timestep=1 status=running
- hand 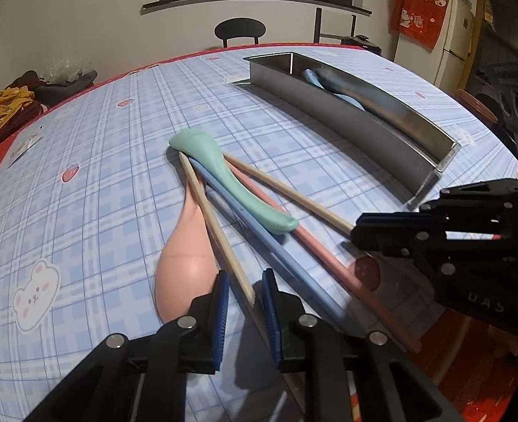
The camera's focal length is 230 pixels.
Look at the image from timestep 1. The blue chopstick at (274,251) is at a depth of 13 cm.
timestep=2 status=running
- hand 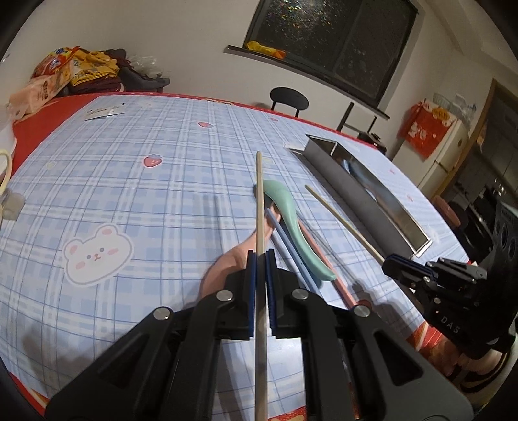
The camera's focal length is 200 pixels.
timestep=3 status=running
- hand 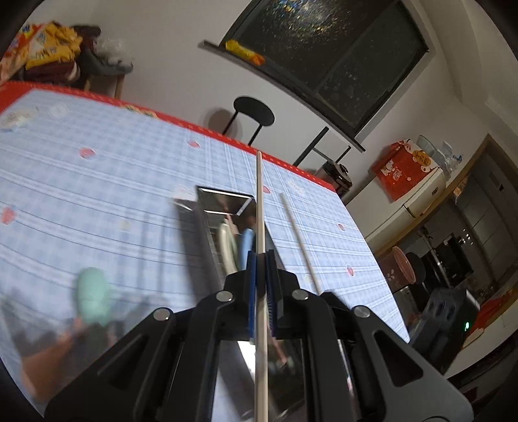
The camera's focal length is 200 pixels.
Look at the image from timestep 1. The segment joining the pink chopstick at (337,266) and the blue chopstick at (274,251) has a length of 4 cm.
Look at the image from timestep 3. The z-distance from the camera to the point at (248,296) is 8 cm.
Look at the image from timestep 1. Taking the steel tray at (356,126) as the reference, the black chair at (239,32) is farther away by 69 cm.
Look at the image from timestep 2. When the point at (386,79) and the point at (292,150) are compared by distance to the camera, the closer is the point at (292,150).
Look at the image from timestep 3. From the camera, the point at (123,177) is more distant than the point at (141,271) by 6 cm.
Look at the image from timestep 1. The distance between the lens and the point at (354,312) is 12 cm.
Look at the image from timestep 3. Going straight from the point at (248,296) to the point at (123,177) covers 26 cm.
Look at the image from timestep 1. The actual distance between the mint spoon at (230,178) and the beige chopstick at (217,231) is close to 5 cm.
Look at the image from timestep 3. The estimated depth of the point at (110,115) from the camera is 29 cm.
